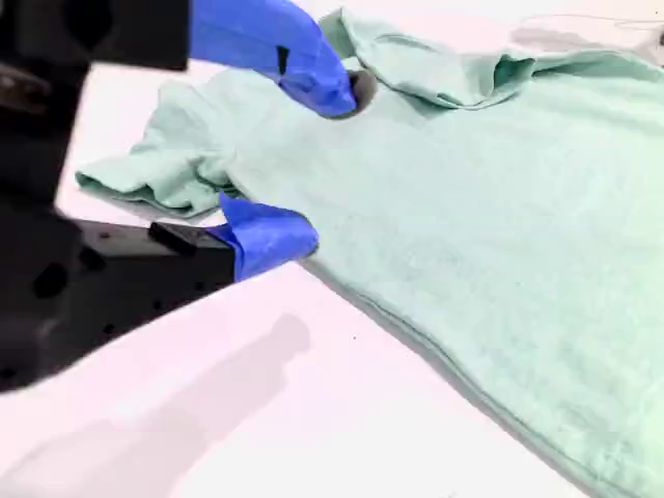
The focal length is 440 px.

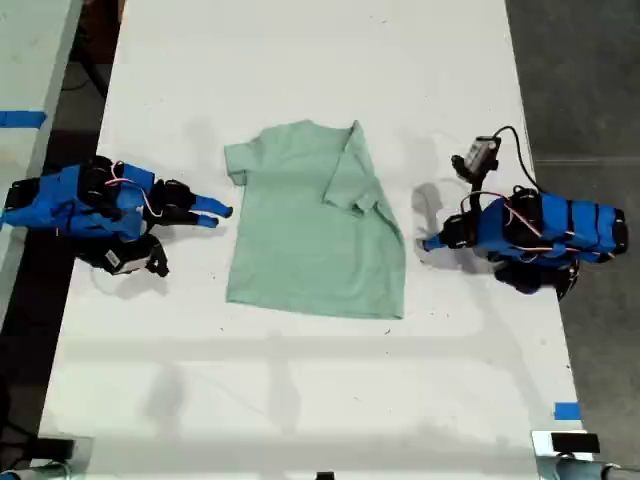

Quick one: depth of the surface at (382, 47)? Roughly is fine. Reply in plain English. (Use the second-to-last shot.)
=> The depth of the surface at (382, 47) is 311 mm.
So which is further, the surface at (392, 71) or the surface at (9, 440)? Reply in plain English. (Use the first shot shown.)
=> As for the surface at (392, 71) and the surface at (9, 440), the farther away is the surface at (392, 71).
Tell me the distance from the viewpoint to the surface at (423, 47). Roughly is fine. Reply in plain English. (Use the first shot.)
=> Relative to the camera, the surface at (423, 47) sits at a depth of 313 mm.
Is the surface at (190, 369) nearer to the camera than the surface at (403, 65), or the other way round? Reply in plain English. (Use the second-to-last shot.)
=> Of the surface at (403, 65) and the surface at (190, 369), the one in front from the camera's view is the surface at (190, 369).
